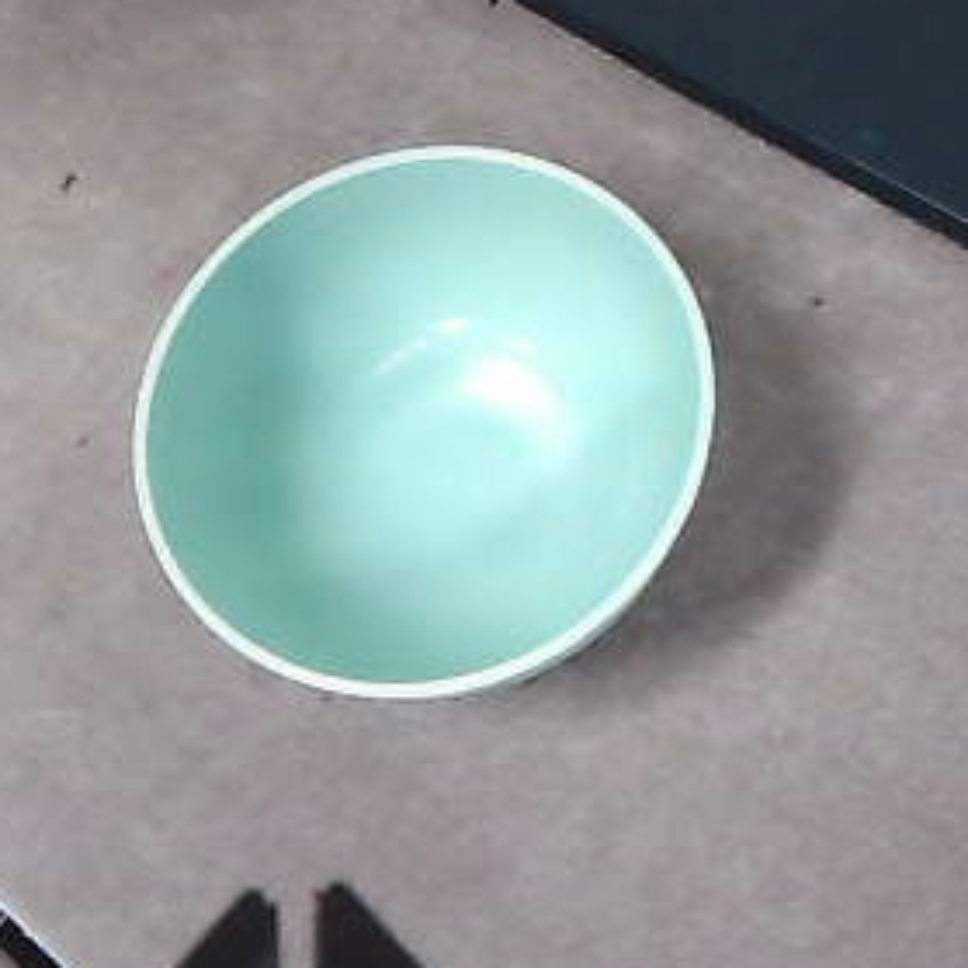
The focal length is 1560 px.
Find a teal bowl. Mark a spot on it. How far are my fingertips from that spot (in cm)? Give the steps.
Where the fingertips would meet: pixel (300, 940), depth ≈ 12.3 cm
Teal bowl: pixel (425, 404), depth ≈ 37.0 cm
Ahead = object depth - fingertip depth = 37.0 - 12.3 = 24.7 cm
Right of the fingertips ≈ 3.2 cm
Down from the fingertips ≈ -6.8 cm
Straight-line distance = √(ahead² + right² + down²) = √(24.7² + 3.2² + (-6.8)²) = 25.8 cm
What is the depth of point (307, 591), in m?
0.355
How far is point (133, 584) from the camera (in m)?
0.387
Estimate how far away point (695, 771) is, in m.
0.334
